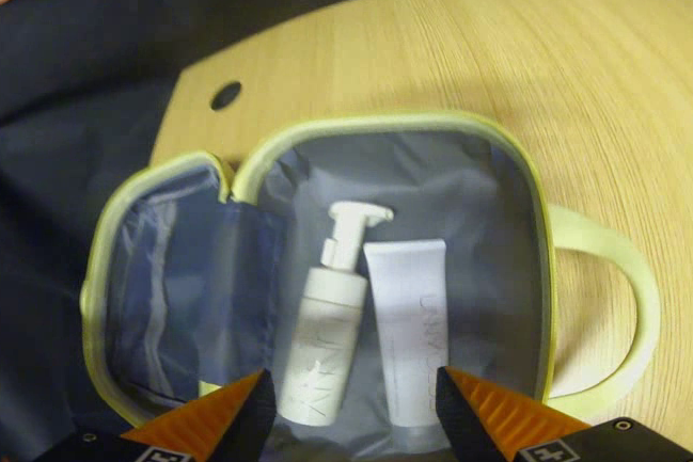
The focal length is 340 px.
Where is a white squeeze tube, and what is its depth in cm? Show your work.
Location: (407, 334)
Endpoints: (379, 336), (448, 332)
Apparent size = √((448 − 379)² + (336 − 332)²) = 69 px
Actual size ≈ 5.3 cm
Distance = focal length × actual size ÷ apparent size = 340 × 5.3 ÷ 69 = 26.1 cm
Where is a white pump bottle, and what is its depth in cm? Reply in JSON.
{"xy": [327, 334], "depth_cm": 25.0}
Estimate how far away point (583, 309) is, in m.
0.22
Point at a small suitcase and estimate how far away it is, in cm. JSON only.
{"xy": [396, 137], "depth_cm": 24.5}
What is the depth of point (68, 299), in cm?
62.8
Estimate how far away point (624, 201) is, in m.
0.22
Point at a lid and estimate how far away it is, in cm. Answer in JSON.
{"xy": [162, 285], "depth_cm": 32.1}
